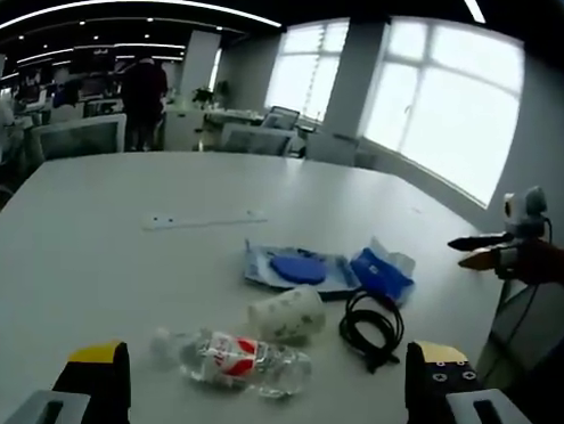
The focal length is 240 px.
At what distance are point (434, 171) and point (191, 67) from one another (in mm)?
5108

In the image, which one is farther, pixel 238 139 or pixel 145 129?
pixel 145 129

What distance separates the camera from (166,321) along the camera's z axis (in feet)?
0.923

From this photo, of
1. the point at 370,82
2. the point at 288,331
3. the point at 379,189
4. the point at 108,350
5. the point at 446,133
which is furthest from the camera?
the point at 370,82

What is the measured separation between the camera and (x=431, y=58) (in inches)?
76.11

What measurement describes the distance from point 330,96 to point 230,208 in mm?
3272

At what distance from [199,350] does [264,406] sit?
102 mm

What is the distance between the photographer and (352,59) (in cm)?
280.5

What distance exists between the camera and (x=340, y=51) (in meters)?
3.047

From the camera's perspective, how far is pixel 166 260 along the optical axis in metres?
0.388

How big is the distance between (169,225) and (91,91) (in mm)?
3234

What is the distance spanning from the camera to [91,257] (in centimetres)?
33.9

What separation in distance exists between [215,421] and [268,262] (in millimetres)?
276

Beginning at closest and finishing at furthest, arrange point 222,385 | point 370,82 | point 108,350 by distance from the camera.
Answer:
point 108,350 → point 222,385 → point 370,82

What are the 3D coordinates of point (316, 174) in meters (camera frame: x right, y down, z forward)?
(0.144, -0.158, 1.015)

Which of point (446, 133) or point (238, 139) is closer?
point (238, 139)

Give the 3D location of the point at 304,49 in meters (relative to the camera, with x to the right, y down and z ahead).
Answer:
(0.420, -2.970, 3.682)

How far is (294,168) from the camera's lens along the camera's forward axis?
102.4 centimetres

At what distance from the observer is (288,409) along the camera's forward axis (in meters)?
0.210

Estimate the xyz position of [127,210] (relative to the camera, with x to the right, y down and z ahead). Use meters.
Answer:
(-0.369, -0.011, 0.494)

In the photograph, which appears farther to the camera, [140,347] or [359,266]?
[359,266]

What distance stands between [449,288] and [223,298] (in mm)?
538

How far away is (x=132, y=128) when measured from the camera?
2277mm
